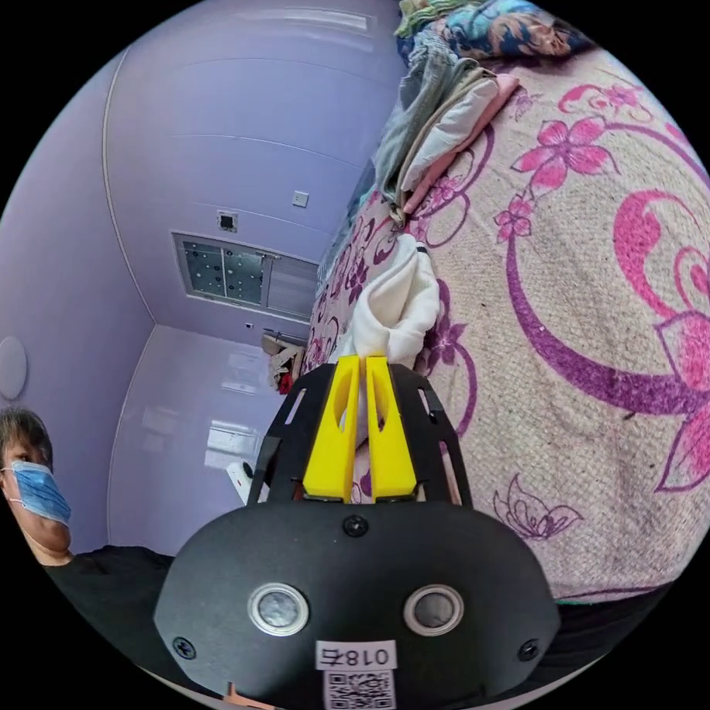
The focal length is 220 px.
Q: The spot at column 382, row 473 is less than 0.04 meters from camera, true?
A) Yes B) No
A: B
Q: Of the spot at column 539, row 374 and the spot at column 279, row 314, which lies nearer to the camera?
A) the spot at column 279, row 314 B) the spot at column 539, row 374
A: B
Q: In three-dimensional space, how far apart are the spot at column 165, row 394 and the spot at column 539, row 374?
A) 3.6 meters B) 1.9 meters
A: A
Q: I need to know which of the spot at column 194, row 229 and the spot at column 165, row 394 is farther from the camera.
A) the spot at column 194, row 229 B) the spot at column 165, row 394
A: B
Q: Depth of the spot at column 231, row 193 from the viewer?
A) 0.3 meters B) 0.6 meters C) 1.2 meters
A: C
